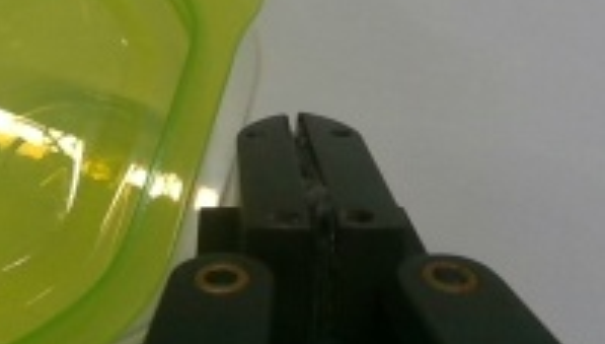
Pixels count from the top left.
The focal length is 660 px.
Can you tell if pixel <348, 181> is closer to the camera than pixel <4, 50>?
yes
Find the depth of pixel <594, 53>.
17.6 cm
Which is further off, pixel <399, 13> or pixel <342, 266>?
pixel <399, 13>
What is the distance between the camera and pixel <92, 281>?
15.3 cm
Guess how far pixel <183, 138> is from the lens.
16.7 cm
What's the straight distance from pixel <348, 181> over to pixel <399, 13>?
10.5 cm
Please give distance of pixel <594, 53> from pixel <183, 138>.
10.7 cm
